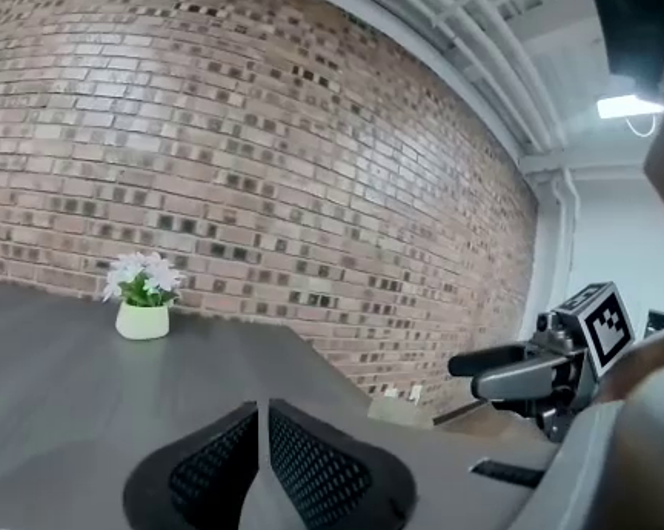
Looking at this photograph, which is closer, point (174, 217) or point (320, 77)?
point (174, 217)

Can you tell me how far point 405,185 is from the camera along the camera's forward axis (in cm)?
111.7

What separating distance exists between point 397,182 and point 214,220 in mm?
833

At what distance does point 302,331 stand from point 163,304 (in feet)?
1.782

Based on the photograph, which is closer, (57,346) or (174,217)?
(57,346)

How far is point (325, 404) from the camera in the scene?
1.270 ft

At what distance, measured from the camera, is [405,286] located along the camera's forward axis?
3.852 ft

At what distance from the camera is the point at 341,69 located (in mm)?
893

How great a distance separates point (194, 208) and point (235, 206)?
0.448ft

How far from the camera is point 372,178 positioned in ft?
3.297

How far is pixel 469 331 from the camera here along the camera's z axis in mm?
1643

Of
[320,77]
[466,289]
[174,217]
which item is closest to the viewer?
[174,217]

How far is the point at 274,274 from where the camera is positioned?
0.801 m

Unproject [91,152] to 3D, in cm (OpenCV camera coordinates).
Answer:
(-70.4, -37.6, 43.1)

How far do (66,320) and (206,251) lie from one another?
452mm

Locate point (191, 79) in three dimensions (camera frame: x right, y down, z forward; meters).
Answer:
(-0.430, -0.657, 0.577)

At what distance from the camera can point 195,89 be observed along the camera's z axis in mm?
591

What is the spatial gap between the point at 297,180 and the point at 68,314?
2.729 ft

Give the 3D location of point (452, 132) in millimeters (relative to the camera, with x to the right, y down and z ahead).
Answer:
(779, -806, 1343)

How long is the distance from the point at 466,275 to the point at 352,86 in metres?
1.278

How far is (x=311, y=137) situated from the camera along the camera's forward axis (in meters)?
0.835

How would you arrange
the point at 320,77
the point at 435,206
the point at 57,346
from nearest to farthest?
1. the point at 57,346
2. the point at 320,77
3. the point at 435,206

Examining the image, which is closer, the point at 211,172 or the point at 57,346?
the point at 57,346
